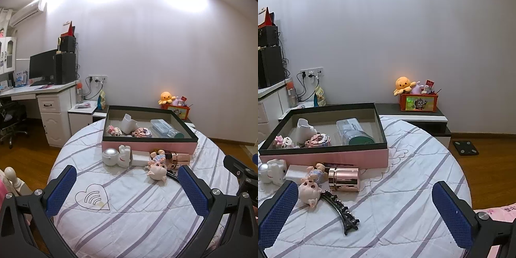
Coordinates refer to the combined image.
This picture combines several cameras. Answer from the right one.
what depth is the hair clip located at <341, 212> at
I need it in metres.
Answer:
0.214m.
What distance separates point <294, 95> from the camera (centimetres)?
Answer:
137.5cm.
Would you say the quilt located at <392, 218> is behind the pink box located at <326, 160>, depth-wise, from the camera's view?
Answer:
No.
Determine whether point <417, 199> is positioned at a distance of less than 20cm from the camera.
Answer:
No.
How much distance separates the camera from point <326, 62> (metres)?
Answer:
1.361m.
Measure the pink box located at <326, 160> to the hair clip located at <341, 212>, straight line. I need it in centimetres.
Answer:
11.7cm.
